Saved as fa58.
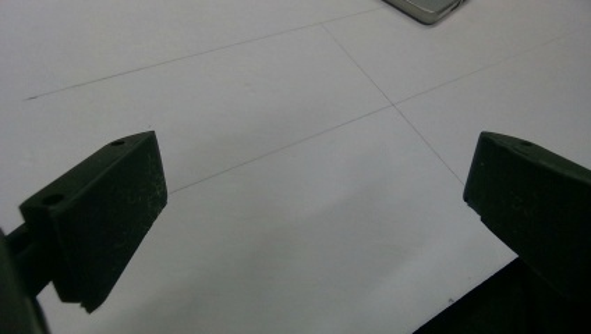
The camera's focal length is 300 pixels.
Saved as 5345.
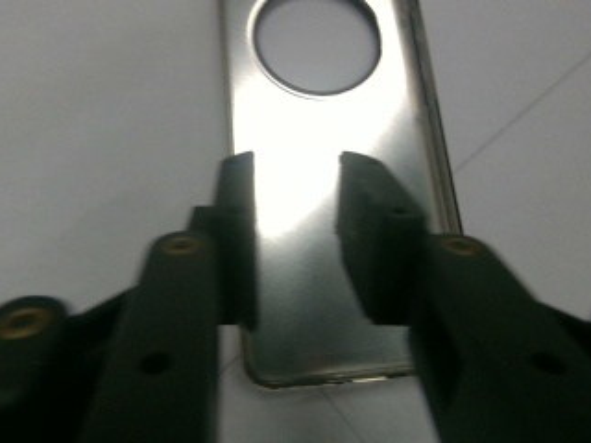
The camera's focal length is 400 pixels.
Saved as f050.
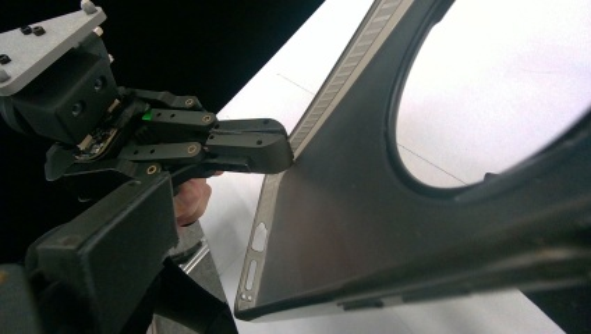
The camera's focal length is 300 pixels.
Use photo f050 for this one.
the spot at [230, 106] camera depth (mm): 459
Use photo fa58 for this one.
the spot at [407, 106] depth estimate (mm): 198
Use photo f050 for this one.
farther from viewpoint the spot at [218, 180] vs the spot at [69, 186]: spot at [218, 180]
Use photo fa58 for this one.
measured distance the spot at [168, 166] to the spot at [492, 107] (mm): 210
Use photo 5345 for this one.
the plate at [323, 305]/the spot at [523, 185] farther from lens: spot at [523, 185]
